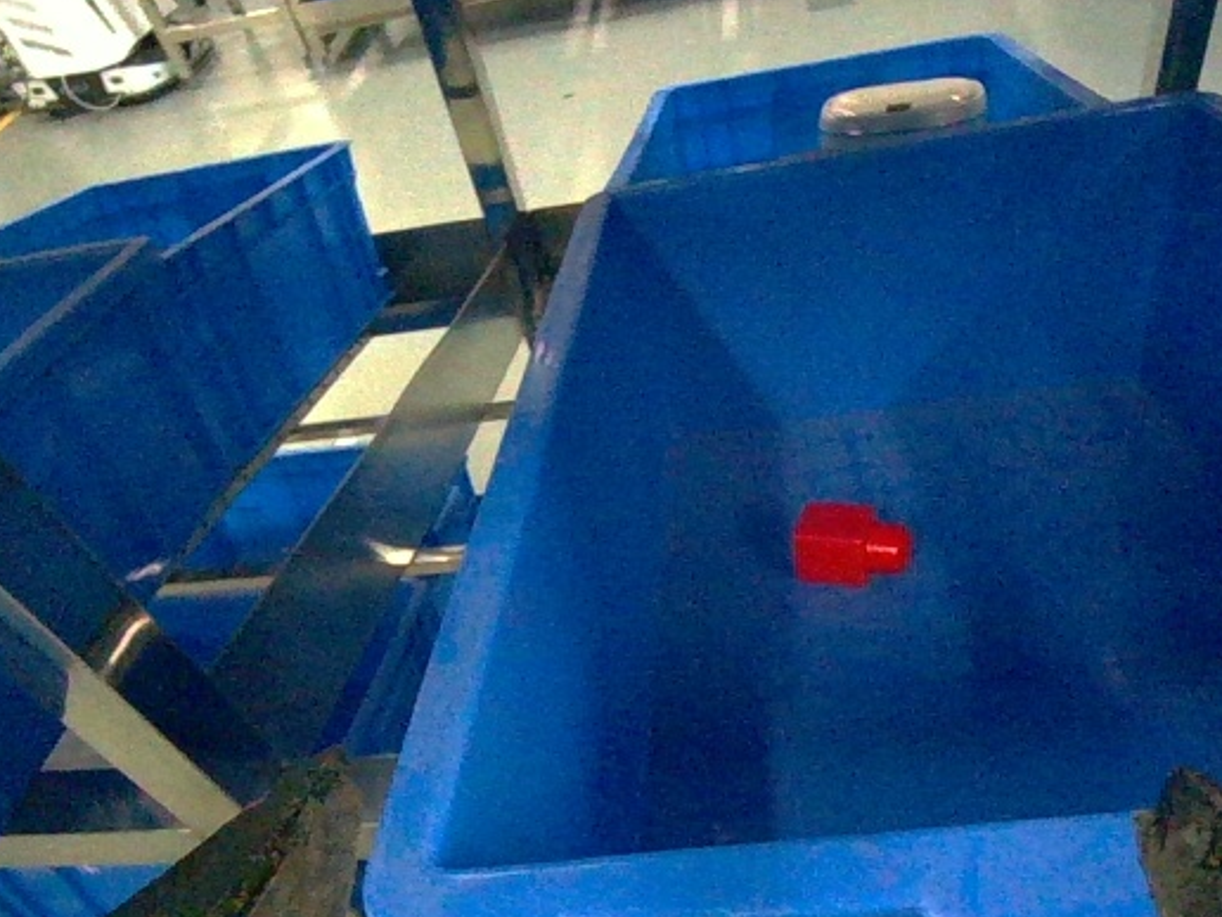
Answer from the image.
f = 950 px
What is the direct line distance between the blue crate at (673, 894) and the red block at (849, 546)? A rough figure will do.
Answer: 0.34 metres
Can the hand, opened 0.027 metres, get around the red block at (849, 546)? Answer yes or no.
Answer: no
between the blue crate at (673, 894) and the red block at (849, 546) which is further from camera
Answer: the red block
